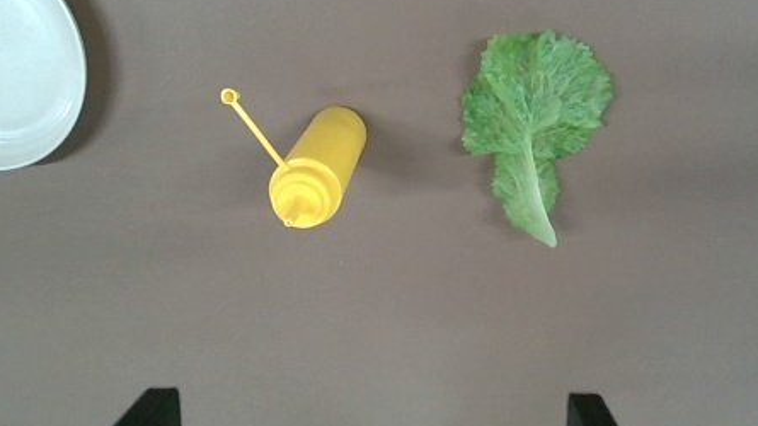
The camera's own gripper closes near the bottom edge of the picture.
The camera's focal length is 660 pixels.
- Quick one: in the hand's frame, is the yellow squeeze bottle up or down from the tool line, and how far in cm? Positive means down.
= -2.2
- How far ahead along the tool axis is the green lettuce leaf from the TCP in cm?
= 36.5
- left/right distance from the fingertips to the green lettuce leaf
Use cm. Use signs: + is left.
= -10.1
